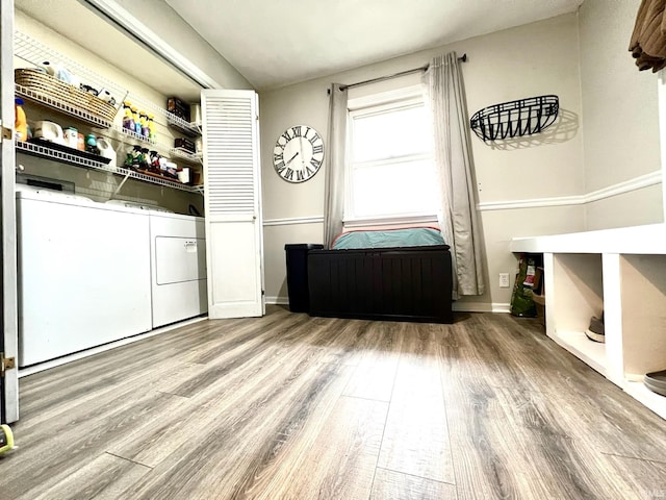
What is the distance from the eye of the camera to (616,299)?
0.89 meters

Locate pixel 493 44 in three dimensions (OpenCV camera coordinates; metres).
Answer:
(1.31, -1.67, 2.11)

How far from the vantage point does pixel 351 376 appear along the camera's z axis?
1.05m

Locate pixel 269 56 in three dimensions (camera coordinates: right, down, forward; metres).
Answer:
(-0.58, -1.76, 2.37)

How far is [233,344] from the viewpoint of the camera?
4.87 feet

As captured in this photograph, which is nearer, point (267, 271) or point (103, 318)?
point (103, 318)

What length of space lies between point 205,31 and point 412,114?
1.86 metres

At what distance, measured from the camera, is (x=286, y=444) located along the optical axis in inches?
26.6

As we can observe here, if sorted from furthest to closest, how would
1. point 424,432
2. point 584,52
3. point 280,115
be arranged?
1. point 280,115
2. point 584,52
3. point 424,432

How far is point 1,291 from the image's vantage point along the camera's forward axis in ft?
2.62

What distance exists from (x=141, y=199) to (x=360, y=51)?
2.26 meters

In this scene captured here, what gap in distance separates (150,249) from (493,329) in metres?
2.31

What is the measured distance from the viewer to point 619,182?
1576mm

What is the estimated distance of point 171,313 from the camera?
6.18 feet

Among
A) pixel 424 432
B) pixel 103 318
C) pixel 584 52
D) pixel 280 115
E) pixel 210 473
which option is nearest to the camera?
pixel 210 473

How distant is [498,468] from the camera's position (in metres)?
0.57

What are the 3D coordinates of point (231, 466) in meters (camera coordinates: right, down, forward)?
(-0.24, 0.51, 0.61)

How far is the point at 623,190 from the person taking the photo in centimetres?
154

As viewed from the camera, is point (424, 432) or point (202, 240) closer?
point (424, 432)

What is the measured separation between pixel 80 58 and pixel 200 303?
1.90 metres

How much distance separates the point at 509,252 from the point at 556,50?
157 centimetres

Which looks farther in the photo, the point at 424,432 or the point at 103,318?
the point at 103,318

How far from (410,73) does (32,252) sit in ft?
9.33
